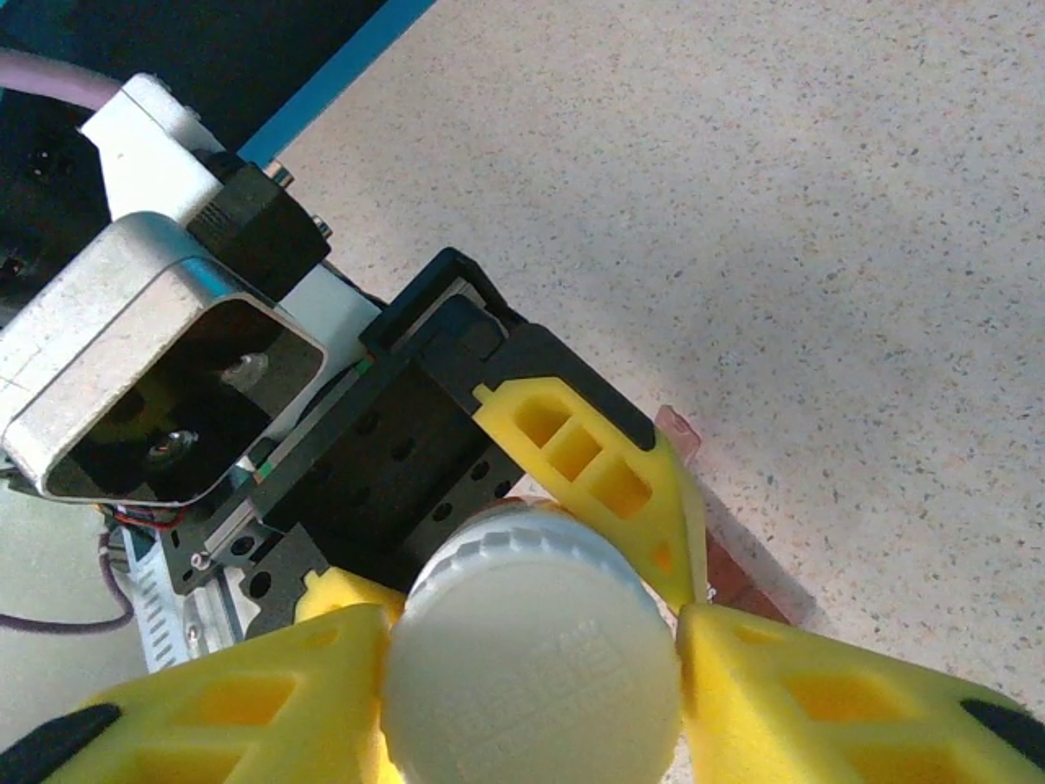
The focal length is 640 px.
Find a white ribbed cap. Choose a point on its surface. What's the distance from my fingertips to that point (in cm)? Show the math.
Where the fingertips would meet: at (534, 636), depth ≈ 9.3 cm
White ribbed cap: at (531, 670), depth ≈ 8.4 cm
Forward = object depth − fingertip depth = 8.4 − 9.3 = -0.9 cm
Right of the fingertips ≈ -0.1 cm
Down from the fingertips ≈ 0.1 cm
Distance = √(forward² + right² + down²) = √((-0.9)² + (-0.1)² + 0.1²) = 0.9 cm
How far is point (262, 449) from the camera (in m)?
0.156
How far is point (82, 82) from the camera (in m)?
0.122
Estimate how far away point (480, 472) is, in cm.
18.9
